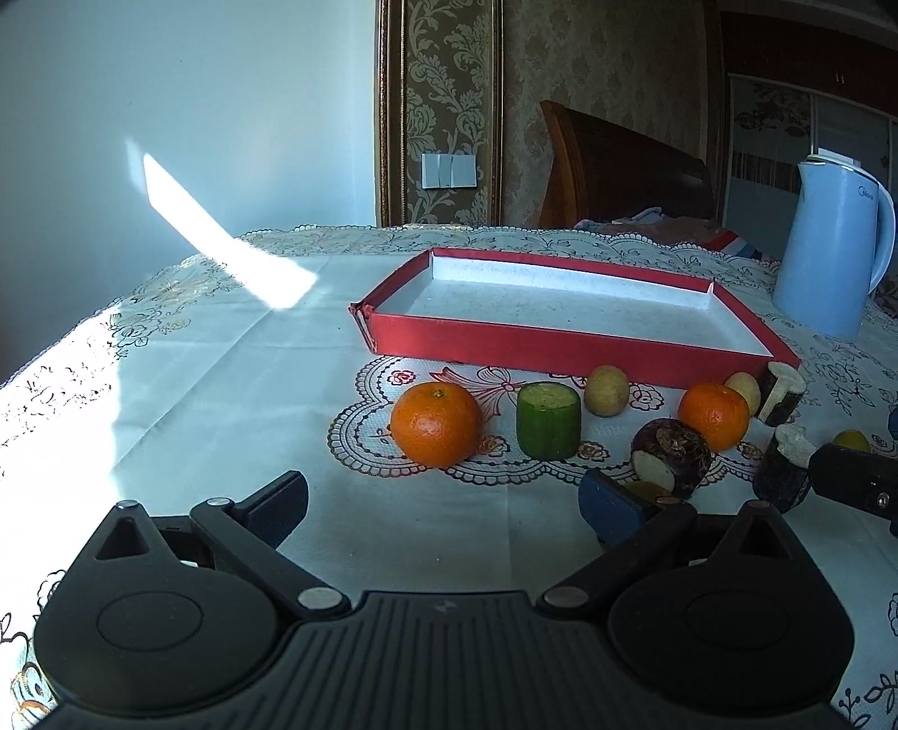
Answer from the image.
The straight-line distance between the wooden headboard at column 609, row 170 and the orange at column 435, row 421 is 150.2 cm.
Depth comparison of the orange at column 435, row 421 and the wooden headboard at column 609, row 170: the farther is the wooden headboard.
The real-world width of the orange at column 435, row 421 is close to 4.1 cm.
